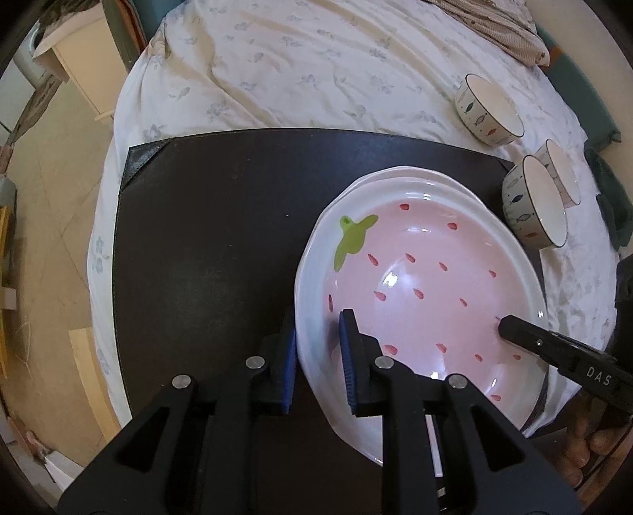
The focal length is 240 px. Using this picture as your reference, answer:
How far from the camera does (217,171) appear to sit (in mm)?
180

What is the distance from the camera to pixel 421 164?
0.726ft

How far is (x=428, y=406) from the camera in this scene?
6.1cm

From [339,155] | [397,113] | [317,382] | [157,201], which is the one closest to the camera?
[317,382]

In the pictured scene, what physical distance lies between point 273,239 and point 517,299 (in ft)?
0.68

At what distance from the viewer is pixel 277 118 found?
0.20 meters

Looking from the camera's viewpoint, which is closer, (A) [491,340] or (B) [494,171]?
(A) [491,340]

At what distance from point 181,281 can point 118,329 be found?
0.245ft

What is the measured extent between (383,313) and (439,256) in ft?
0.20

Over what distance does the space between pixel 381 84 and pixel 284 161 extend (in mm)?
179

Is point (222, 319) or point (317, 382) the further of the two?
point (222, 319)

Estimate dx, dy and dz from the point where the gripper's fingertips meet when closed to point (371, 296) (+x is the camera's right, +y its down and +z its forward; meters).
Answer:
(0.033, -0.009, 0.013)

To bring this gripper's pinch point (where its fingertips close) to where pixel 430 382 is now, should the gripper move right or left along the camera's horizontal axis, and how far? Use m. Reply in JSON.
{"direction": "right", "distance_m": 0.038}

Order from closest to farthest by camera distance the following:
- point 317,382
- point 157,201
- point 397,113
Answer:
point 317,382
point 157,201
point 397,113

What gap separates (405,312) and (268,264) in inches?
3.98

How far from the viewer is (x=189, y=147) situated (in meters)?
0.18

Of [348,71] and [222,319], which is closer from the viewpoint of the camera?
[222,319]

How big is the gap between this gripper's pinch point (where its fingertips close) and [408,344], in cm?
6.3

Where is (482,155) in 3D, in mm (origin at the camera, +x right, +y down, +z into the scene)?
(218, -131, 249)

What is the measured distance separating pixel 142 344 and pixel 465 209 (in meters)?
0.27

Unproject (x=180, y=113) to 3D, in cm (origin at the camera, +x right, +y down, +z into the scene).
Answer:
(-13.7, -14.0, 18.4)

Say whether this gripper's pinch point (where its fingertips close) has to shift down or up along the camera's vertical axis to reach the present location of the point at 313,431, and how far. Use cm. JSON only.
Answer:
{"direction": "down", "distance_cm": 10.3}

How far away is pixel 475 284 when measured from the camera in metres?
0.16

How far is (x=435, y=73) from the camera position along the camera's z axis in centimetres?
27.0

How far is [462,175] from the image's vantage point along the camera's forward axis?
231 millimetres

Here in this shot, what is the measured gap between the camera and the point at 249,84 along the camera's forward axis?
8.01 inches

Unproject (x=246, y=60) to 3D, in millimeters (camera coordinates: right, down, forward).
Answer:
(-83, -227, 209)
